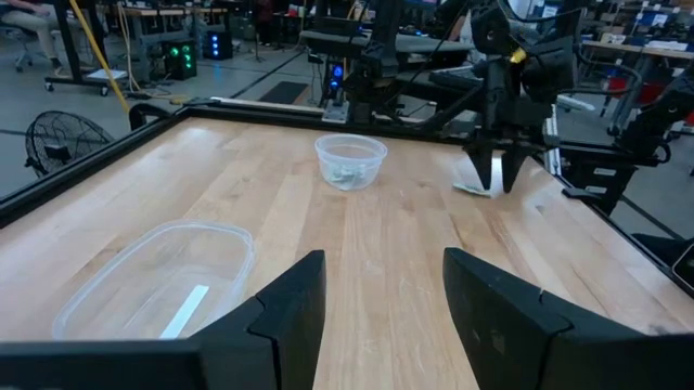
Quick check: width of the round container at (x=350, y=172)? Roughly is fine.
88mm
